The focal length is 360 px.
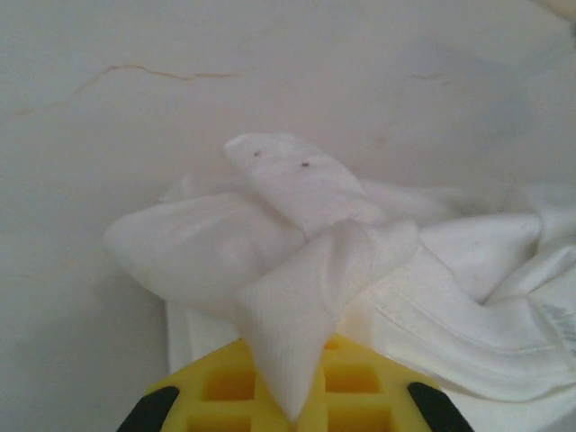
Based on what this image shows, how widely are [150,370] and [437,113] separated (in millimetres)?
300

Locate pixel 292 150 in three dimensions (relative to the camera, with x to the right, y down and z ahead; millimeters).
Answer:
(1, -24, 133)

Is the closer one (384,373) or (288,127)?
(384,373)

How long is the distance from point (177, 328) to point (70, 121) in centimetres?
10.8

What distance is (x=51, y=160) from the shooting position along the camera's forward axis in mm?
155

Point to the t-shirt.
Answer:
[297,226]

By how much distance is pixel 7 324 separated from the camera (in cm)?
13.1

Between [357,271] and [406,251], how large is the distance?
0.027 meters

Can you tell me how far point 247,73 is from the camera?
0.729 ft

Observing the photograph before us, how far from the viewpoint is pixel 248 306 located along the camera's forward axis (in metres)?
0.068

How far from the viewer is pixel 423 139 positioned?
294 mm

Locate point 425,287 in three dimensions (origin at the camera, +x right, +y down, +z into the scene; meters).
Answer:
(0.045, 0.024, 0.115)

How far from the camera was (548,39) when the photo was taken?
517 millimetres

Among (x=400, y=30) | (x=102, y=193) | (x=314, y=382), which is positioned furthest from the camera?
(x=400, y=30)

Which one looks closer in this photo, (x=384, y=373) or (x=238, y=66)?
(x=384, y=373)

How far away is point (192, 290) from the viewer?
0.116 m

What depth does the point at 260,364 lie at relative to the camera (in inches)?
2.61

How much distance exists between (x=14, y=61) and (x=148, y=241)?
0.114m
